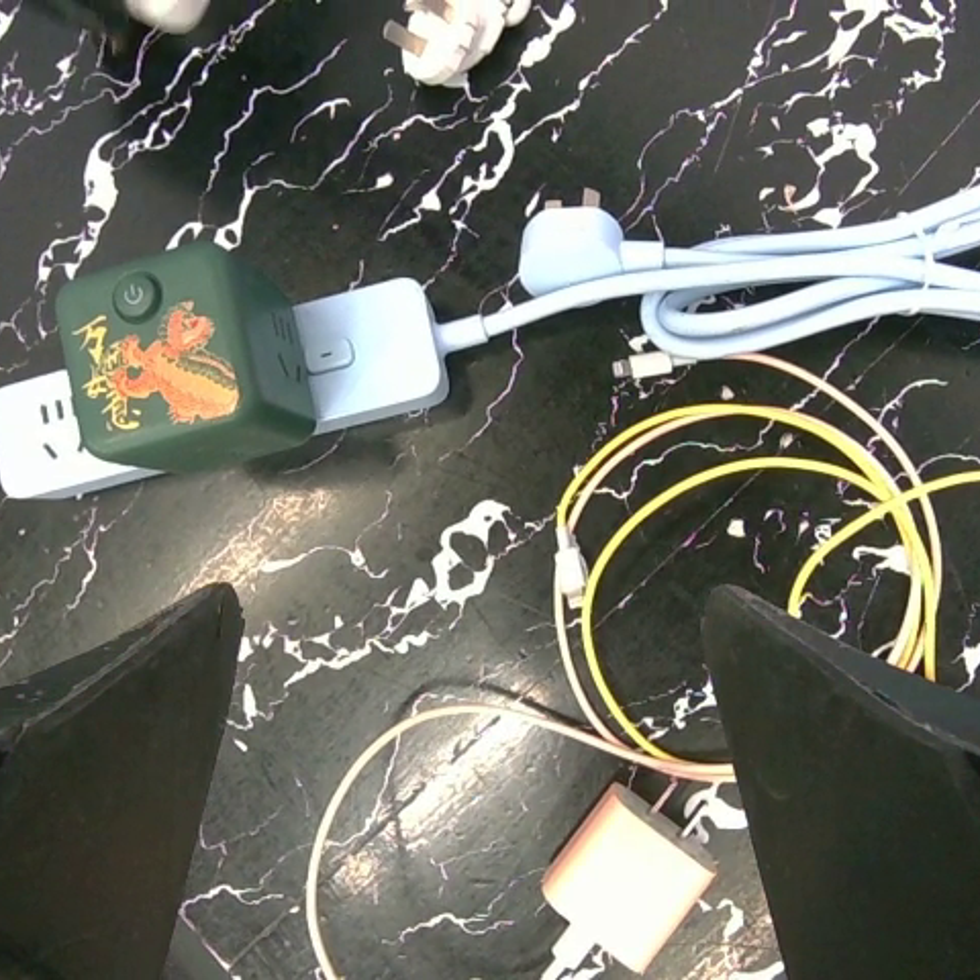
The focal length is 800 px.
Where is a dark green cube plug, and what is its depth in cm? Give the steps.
Location: (182, 356)
Edges: (71, 387), (297, 333)
Size in pixels = √((297 - 71)² + (387 - 333)²) = 232 px
Physical size ≈ 7.2 cm
Depth = focal length · physical size / size in pixels = 800 · 7.2 / 232 = 24.8 cm
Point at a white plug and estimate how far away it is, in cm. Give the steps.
Location: (574, 246)
Edges: (579, 207), (595, 278)
Size in pixels = √((595 - 579)² + (278 - 207)²) = 73 px
Physical size ≈ 2.4 cm
Depth = focal length · physical size / size in pixels = 800 · 2.4 / 73 = 26.3 cm
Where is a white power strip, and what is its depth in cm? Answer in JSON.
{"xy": [374, 356], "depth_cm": 28.0}
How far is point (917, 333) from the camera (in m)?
0.28
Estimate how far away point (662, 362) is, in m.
0.29
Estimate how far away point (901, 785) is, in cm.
8.0
